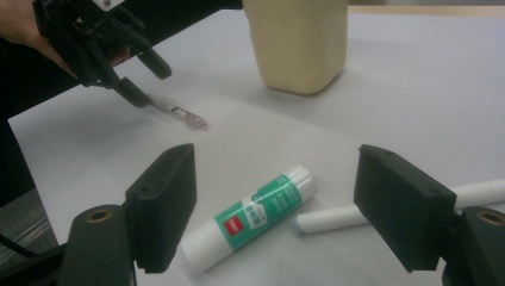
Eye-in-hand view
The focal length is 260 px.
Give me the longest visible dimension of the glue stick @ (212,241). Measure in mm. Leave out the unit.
95
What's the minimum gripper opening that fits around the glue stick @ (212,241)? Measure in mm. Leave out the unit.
25
